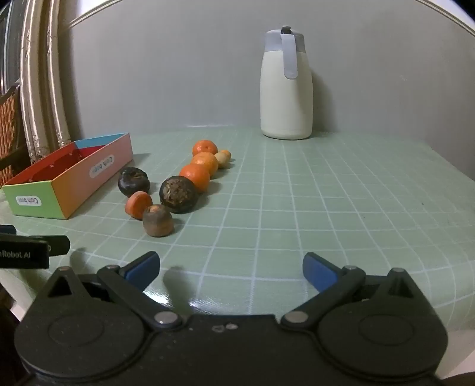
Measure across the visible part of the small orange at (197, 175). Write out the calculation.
Actual span ≈ 3.8 cm
Endpoints: (185, 165), (208, 184)
Span in pixels = sqrt((208 - 185)^2 + (184 - 165)^2) = 30 px
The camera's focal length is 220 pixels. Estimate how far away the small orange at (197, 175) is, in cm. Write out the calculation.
Depth = focal length * actual span / span in pixels = 220 * 3.8 / 30 = 27.9 cm
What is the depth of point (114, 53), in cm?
57.5
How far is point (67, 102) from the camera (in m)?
0.680
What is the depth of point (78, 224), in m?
0.236
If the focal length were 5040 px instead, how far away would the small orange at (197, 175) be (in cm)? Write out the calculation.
Depth = focal length * actual span / span in pixels = 5040 * 3.8 / 30 = 638.4 cm
